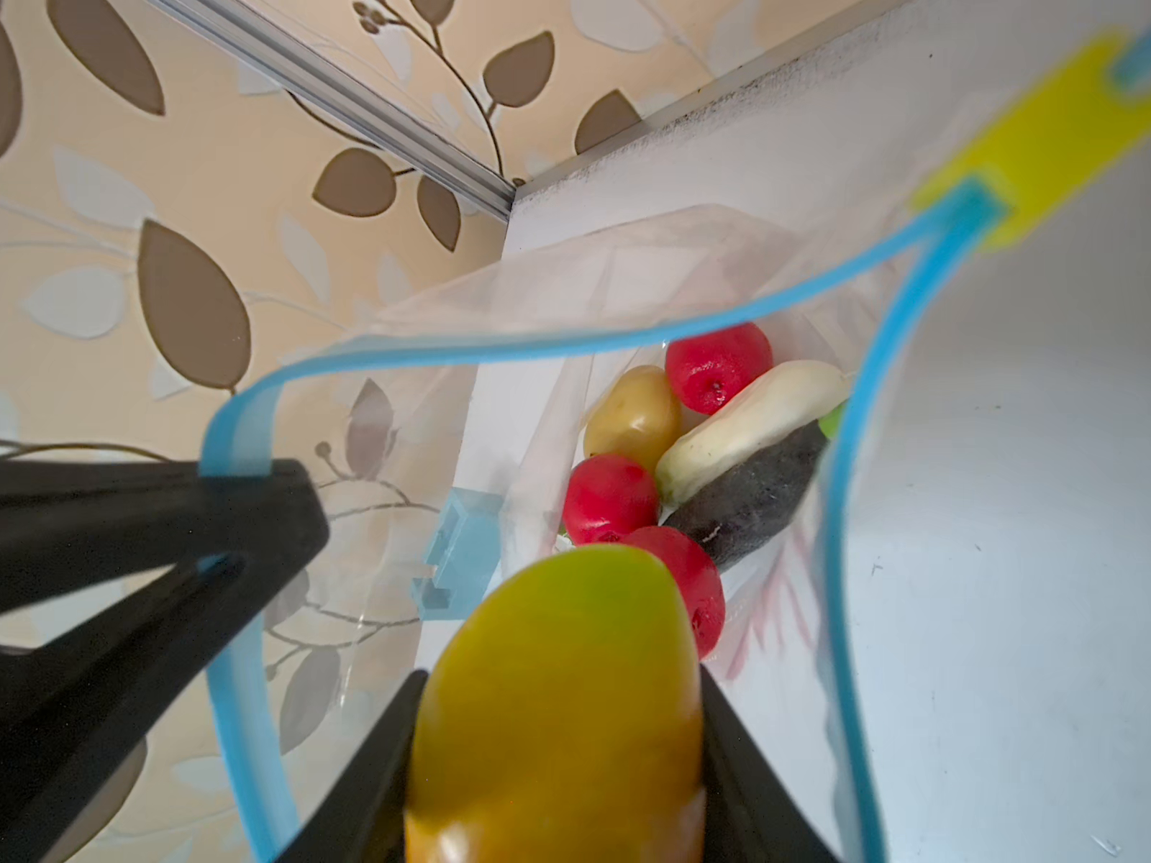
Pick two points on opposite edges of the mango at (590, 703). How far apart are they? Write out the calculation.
Physical size ≈ 4.4 cm
Edges: (421, 703), (701, 703)
Size in pixels = 701 - 421 = 280 px
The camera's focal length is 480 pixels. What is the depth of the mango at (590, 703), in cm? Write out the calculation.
Depth = focal length * physical size / size in pixels = 480 * 4.4 / 280 = 7.5 cm
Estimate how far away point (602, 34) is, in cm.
40.1
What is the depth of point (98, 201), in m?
0.42
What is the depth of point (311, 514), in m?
0.10
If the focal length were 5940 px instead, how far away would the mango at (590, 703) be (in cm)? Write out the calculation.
Depth = focal length * physical size / size in pixels = 5940 * 4.4 / 280 = 93.3 cm
